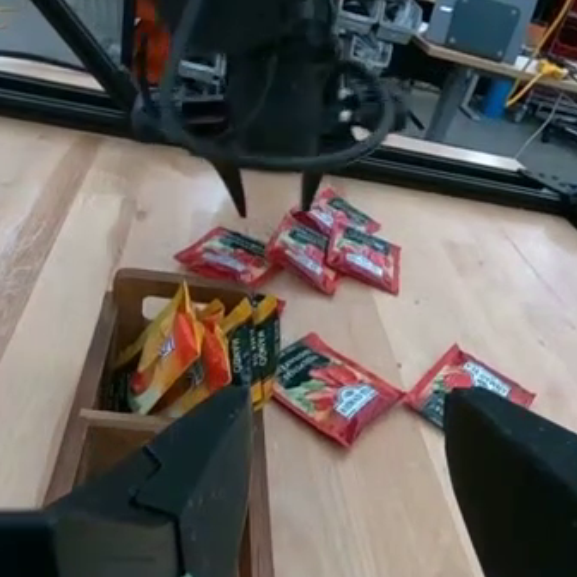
Operator: lateral delta fingertips to the red strawberry tea sachet at (297, 246)
A rough figure will do.
Robot: 9 mm to the left.
Operator: Determine if the end effector, advanced 450 mm along its pointing direction, would still be short of the red strawberry tea sachet at (297, 246).
(A) No (B) Yes
Robot: A
